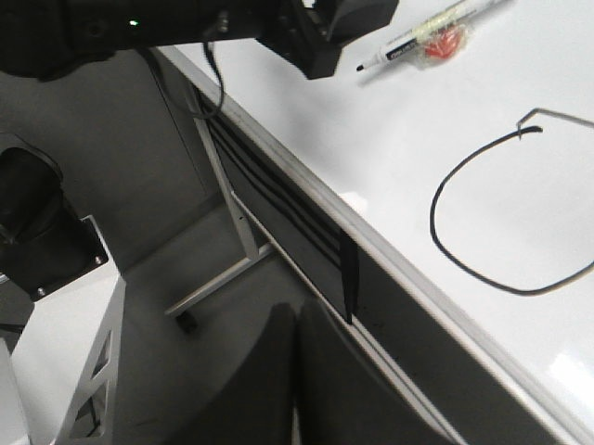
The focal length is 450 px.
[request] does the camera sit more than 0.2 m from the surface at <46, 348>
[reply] Yep
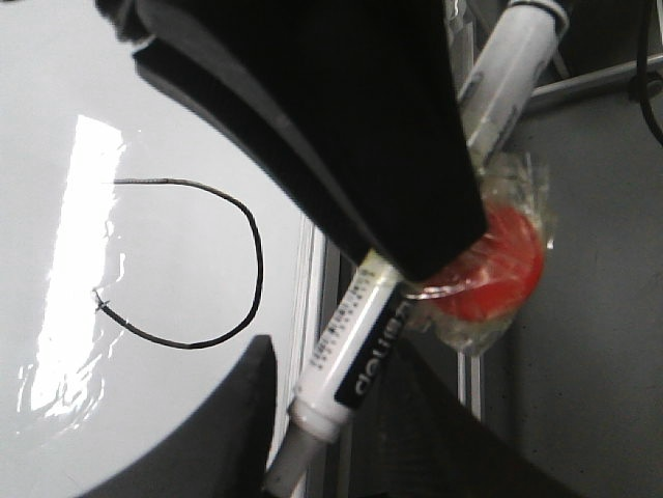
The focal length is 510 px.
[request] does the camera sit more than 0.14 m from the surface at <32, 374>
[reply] Yep
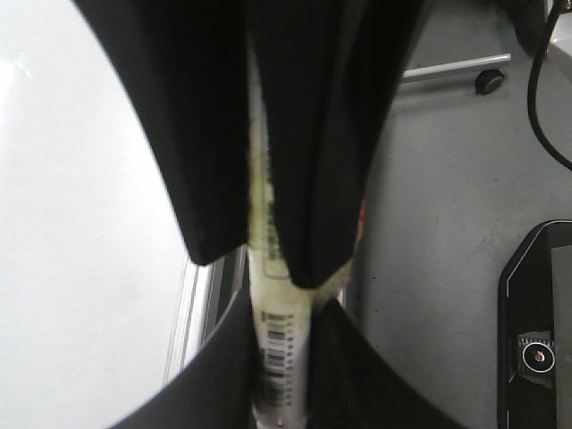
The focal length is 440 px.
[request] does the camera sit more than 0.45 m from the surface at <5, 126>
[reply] Nope
